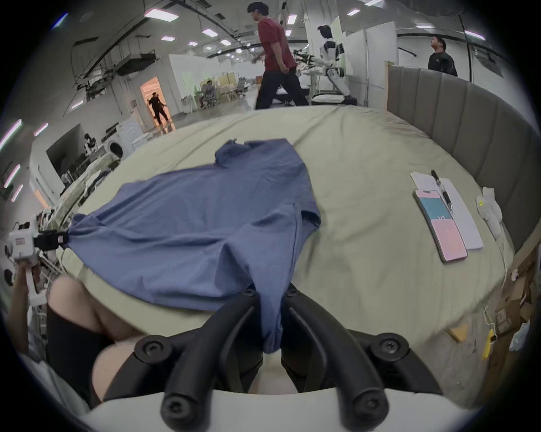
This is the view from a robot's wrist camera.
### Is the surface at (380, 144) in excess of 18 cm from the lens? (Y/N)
Y

